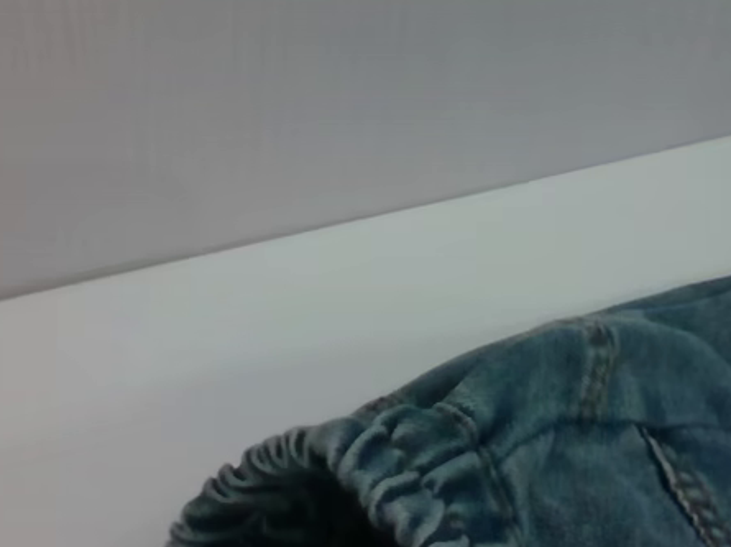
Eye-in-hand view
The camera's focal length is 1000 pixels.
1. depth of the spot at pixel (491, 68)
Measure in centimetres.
~32.9 cm
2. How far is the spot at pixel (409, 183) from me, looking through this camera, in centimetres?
~35.0 cm
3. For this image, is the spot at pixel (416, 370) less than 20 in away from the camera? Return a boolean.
true
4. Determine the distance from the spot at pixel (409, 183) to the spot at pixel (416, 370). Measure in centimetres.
~7.7 cm
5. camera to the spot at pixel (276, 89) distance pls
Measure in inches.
~11.7 in
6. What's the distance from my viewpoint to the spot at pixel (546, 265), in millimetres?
~343 mm
